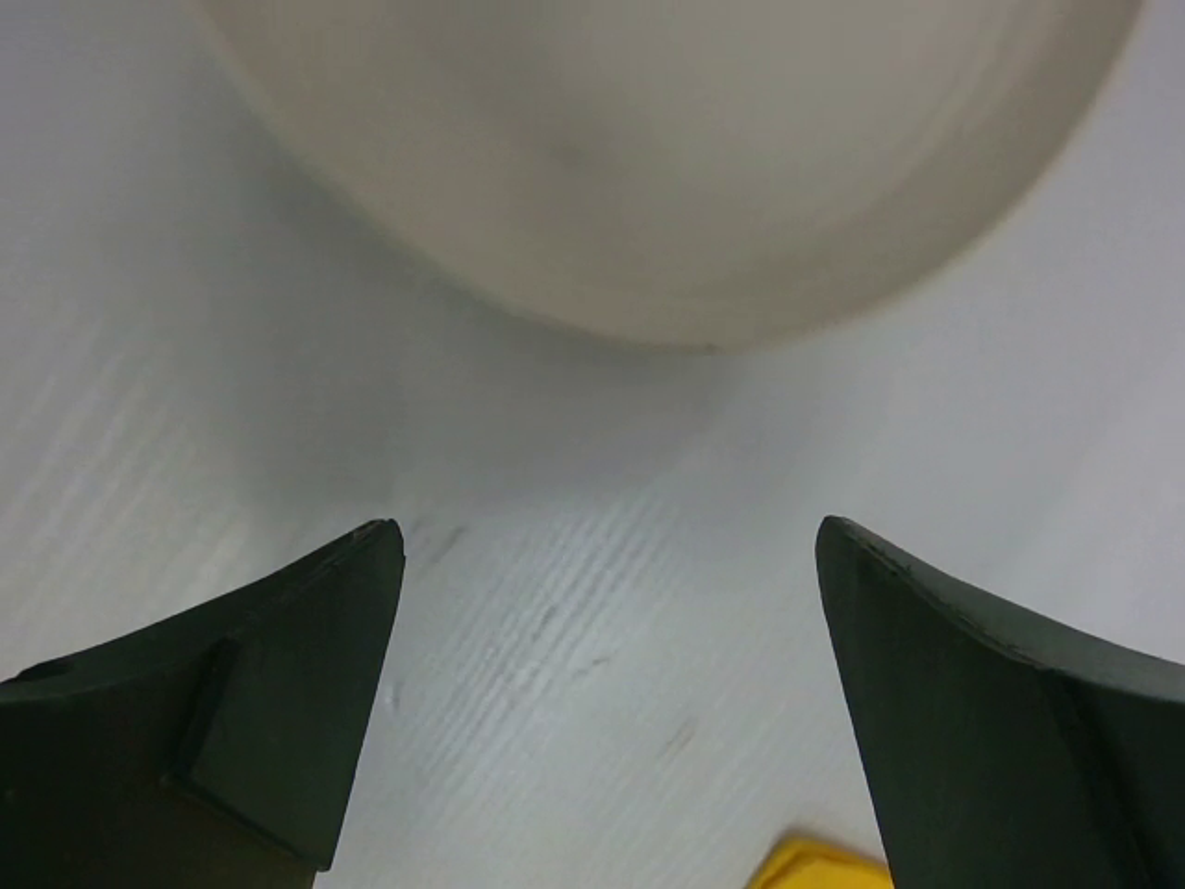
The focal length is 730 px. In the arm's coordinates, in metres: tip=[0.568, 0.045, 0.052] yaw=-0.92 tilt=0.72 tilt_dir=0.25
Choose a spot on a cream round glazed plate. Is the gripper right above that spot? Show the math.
Cream round glazed plate: pixel (693, 175)
Where the gripper would land: (573, 504)
Offset right in the image ≈ 0.028 m
Offset up in the image ≈ 0.074 m
Image right, in the arm's axes = (cos(yaw), sin(yaw)) = (cos(-0.92), sin(-0.92)) = (0.606, -0.796)
Image up, in the arm's axes = (-sin(yaw), cos(yaw)) = (0.796, 0.606)
Move = offset right * image right + offset up * image up = 0.028 * (0.606, -0.796) + 0.074 * (0.796, 0.606) = (0.076, 0.023) m
Goal = tip + move = (0.568, 0.045) + (0.076, 0.023) = (0.644, 0.068) m
Length of the move = sqrt(0.076^2 + 0.023^2) = 0.079 m
Lined up (within 0.02 m)? 0.079 >= 0.02, so no
